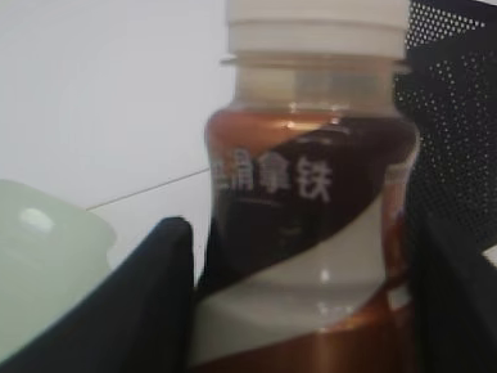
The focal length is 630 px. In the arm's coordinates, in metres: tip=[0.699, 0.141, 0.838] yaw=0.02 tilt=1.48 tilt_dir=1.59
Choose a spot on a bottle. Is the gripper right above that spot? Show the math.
Bottle: pixel (301, 340)
Going straight down, the gripper lands at: (304, 268)
Gap right in the image ~ 0.000 m
Gap up in the image ~ -0.025 m
Image right, in the arm's axes = (cos(yaw), sin(yaw)) = (cos(0.02), sin(0.02)) = (1.000, 0.020)
Image up, in the arm's axes = (-sin(yaw), cos(yaw)) = (-0.020, 1.000)
Move = gap right * image right + gap up * image up = 0.000 * (1.000, 0.020) + (-0.025) * (-0.020, 1.000) = (0.001, -0.025) m
Target = tip + move = (0.699, 0.141) + (0.001, -0.025) = (0.700, 0.116) m
Distance to move = sqrt(0.001**2 + (-0.025)**2) = 0.025 m
Lined up (within 0.02 m)? 0.025 >= 0.02, so no
